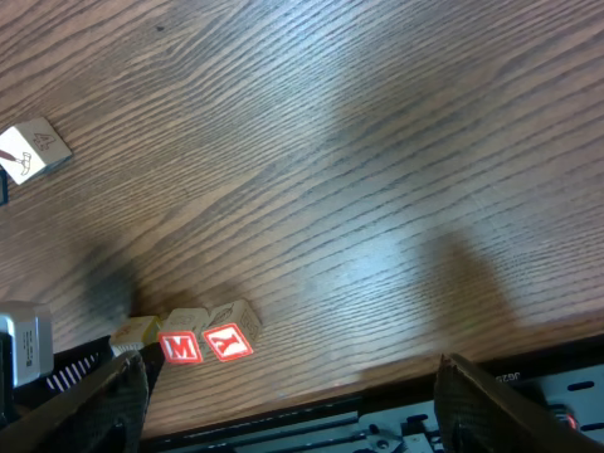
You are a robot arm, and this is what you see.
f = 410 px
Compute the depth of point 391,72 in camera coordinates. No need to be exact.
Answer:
23 cm.
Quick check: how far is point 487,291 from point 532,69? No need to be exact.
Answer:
14 cm.
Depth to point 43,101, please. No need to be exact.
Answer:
27 cm.
